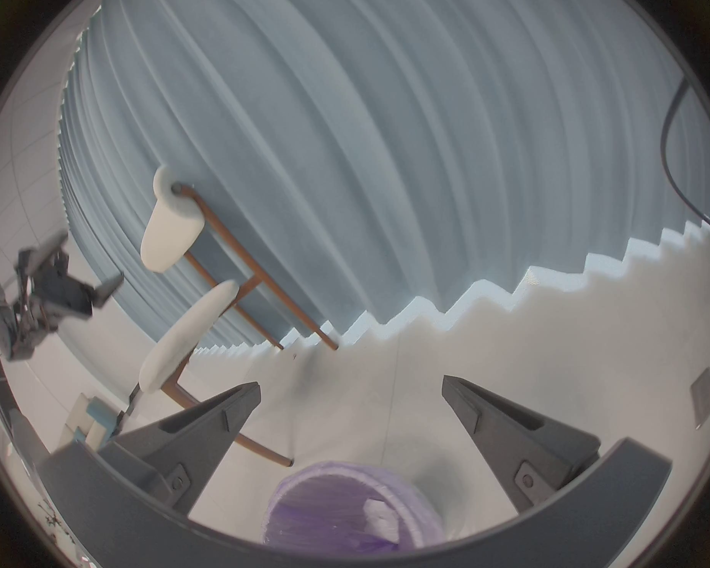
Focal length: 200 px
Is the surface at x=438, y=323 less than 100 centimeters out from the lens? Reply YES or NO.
YES
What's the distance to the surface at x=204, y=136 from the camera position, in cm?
Around 37 centimeters
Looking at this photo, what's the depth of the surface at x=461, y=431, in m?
Around 0.33 meters
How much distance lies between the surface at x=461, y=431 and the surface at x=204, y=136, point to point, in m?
Around 0.95 meters
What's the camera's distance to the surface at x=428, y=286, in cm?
Around 54 centimeters
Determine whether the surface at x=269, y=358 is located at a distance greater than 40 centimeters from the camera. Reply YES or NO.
YES
